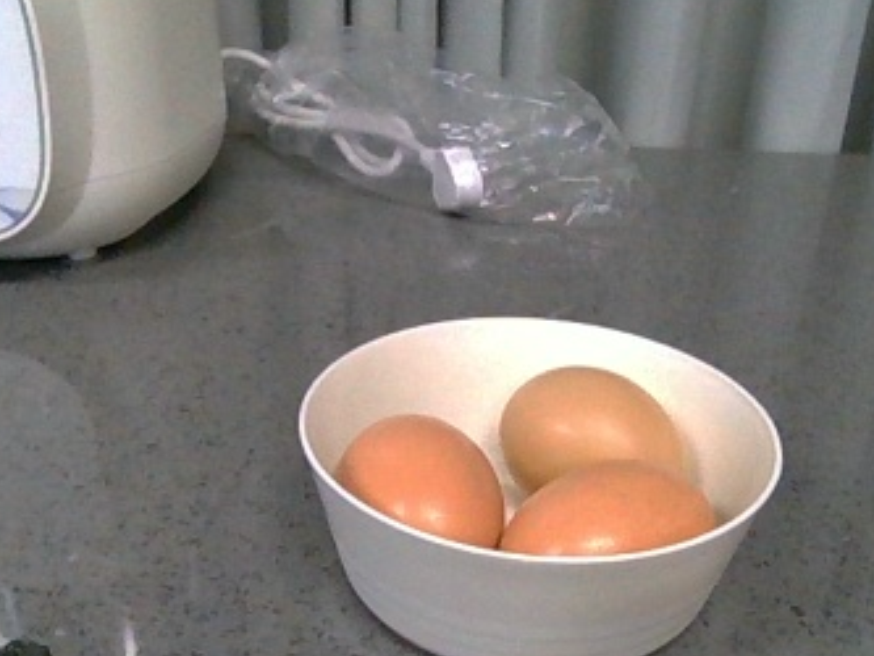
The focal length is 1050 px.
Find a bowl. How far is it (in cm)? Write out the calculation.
Position in the image: (486, 610)
Edge pixels: (321, 497), (767, 497)
Span in the image = 767 - 321 = 446 px
True span ≈ 10.3 cm
Depth = focal length × true span / span in the image = 1050 × 10.3 / 446 = 24.2 cm
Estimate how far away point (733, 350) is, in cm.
41.2
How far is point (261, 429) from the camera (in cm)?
35.5
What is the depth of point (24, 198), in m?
0.425
